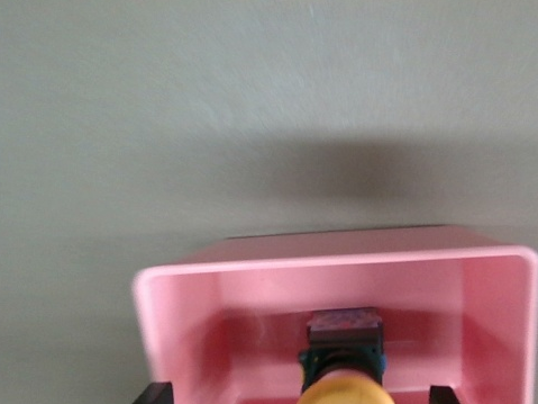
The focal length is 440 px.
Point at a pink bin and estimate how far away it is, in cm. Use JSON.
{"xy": [225, 314], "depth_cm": 24.0}
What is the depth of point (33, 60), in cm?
21.2
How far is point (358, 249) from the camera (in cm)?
17.7
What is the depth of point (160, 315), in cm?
16.7
